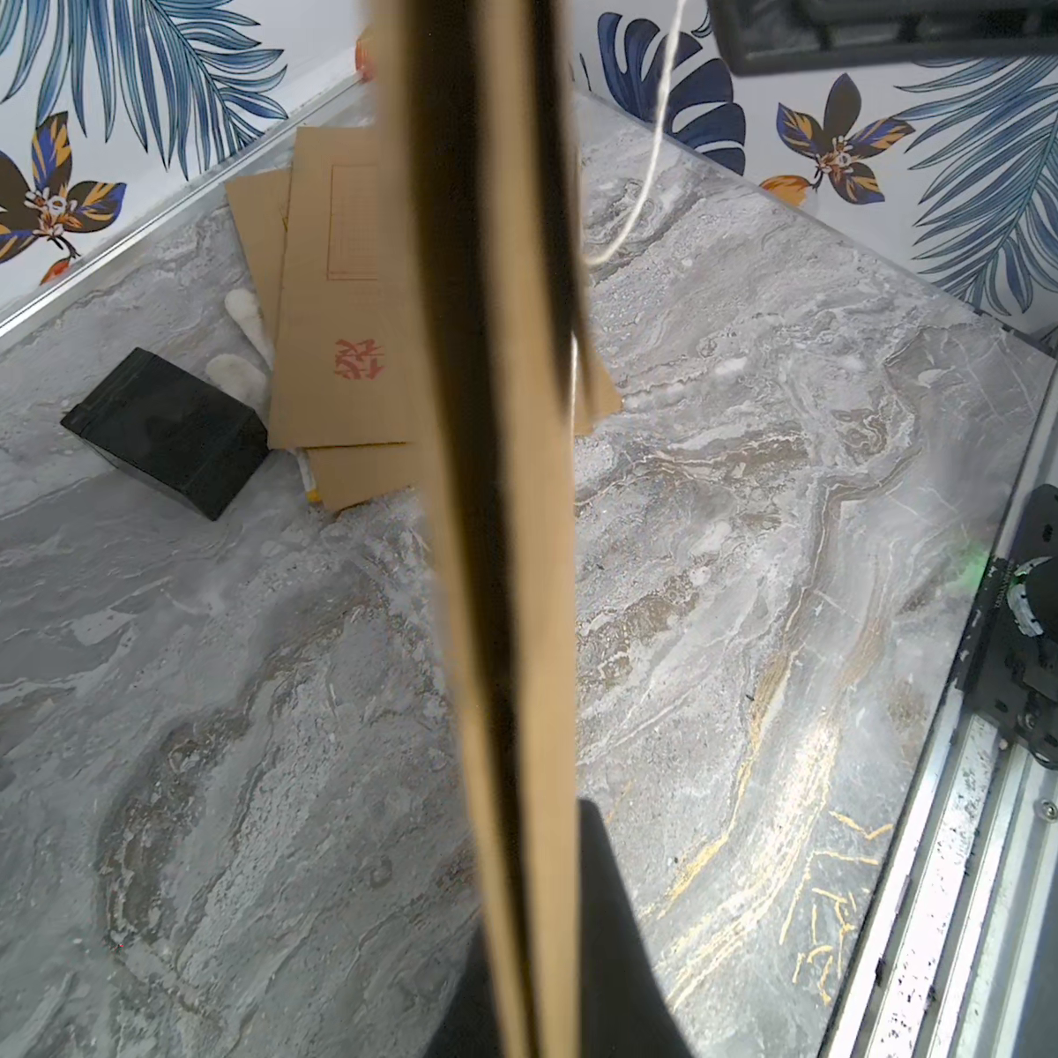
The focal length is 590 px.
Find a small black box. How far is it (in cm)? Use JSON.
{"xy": [154, 416], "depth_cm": 39.3}
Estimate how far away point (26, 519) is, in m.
0.396
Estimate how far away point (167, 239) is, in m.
0.505
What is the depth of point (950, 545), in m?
0.461
